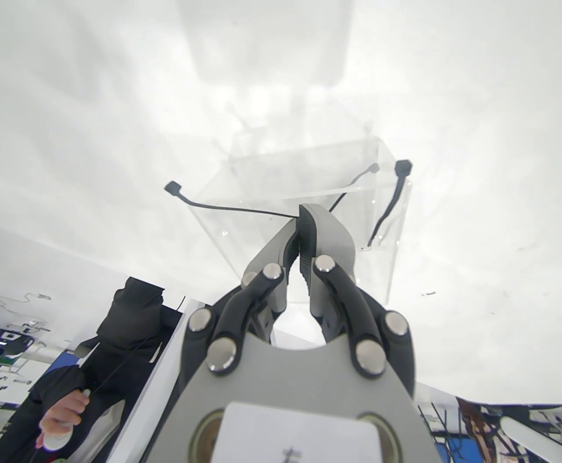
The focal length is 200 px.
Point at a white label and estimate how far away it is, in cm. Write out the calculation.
Position in the image: (298, 443)
Edges: (218, 432), (378, 432)
Size in the image = 378 - 218 = 160 px
True size ≈ 3.7 cm
Distance from the camera = focal length × true size / size in the image = 200 × 3.7 / 160 = 4.6 cm
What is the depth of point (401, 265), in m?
0.164
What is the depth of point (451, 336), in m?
0.242
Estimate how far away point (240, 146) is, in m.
0.112
